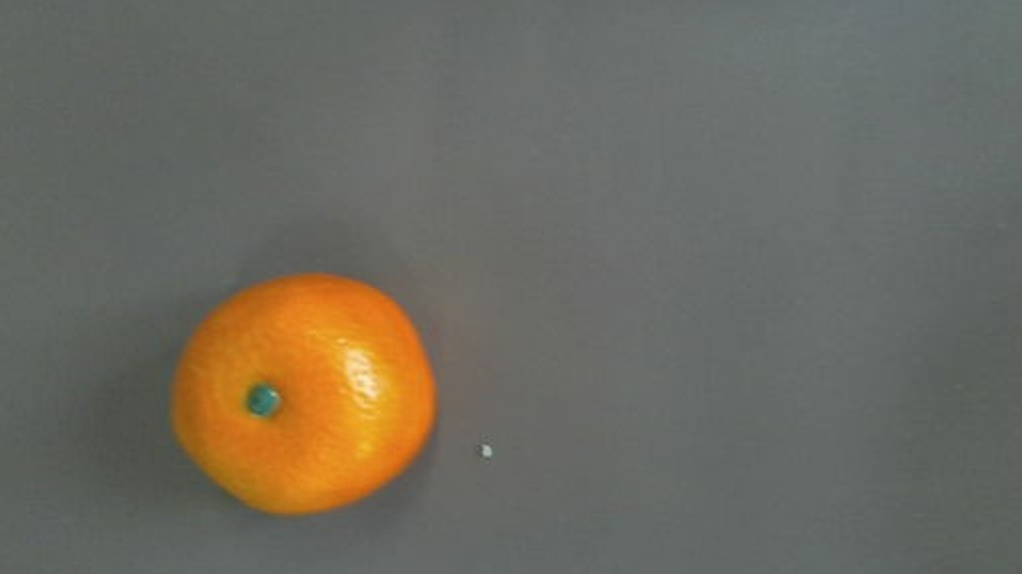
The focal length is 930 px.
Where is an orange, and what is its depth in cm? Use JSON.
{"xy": [304, 387], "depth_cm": 26.3}
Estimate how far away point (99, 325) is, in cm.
32.0
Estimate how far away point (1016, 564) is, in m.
0.289
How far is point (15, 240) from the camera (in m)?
0.323
